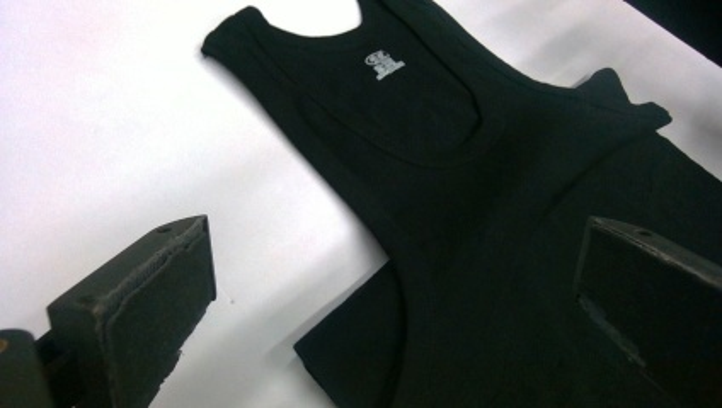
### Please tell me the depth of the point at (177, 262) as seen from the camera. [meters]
0.074 m

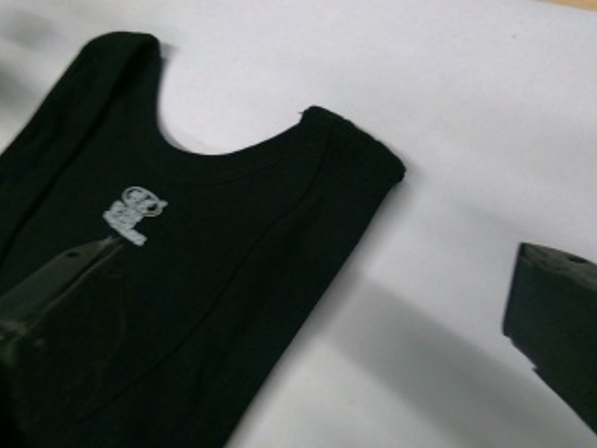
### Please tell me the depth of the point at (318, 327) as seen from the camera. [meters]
0.144 m

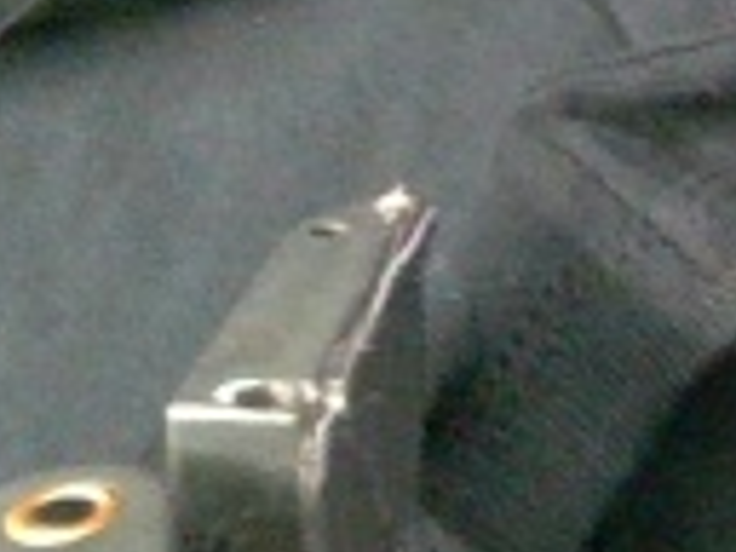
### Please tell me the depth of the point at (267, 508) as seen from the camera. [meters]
0.072 m

